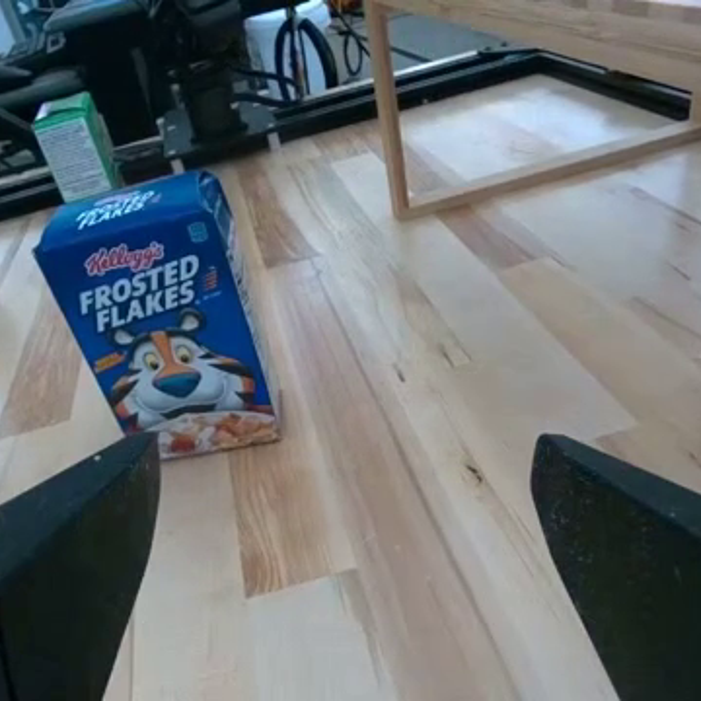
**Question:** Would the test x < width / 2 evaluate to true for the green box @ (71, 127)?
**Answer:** yes

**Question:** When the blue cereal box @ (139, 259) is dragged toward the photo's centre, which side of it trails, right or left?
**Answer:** left

